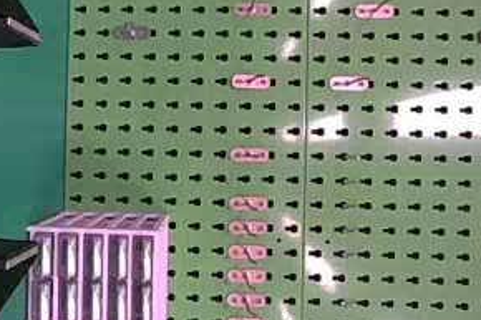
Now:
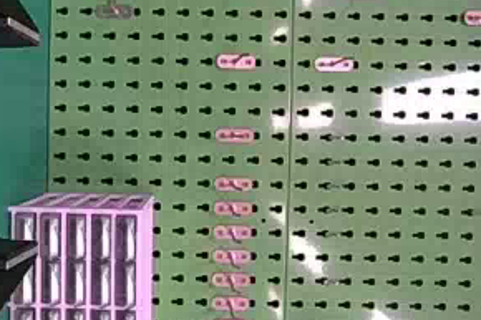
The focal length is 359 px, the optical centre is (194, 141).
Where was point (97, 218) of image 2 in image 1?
[114, 238]
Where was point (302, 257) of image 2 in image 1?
[319, 278]
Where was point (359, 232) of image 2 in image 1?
[376, 253]
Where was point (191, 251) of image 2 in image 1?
[206, 270]
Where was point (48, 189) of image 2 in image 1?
[65, 208]
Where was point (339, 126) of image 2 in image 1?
[354, 146]
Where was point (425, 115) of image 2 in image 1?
[442, 134]
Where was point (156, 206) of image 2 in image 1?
[171, 225]
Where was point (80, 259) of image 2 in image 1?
[97, 279]
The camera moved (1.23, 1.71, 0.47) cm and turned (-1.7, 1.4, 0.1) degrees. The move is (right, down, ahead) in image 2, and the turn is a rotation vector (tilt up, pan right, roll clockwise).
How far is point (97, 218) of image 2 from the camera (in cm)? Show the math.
In image 1: (114, 238)
Lens distortion: small
Corrected for the turn = (114, 238) rotated by (1.7, -1.4, -0.1) degrees = (106, 227)
Parallax in x = 106 - 97 = 9 px, too small to triangulate
Estimated depth ≈ 59.1 cm
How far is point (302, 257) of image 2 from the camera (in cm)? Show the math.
In image 1: (319, 278)
Lens distortion: small
Corrected for the turn = (319, 278) rotated by (1.7, -1.4, -0.1) degrees = (308, 265)
Parallax in y = 265 - 257 = 8 px, too small to triangulate
Estimated depth ≈ 74.6 cm
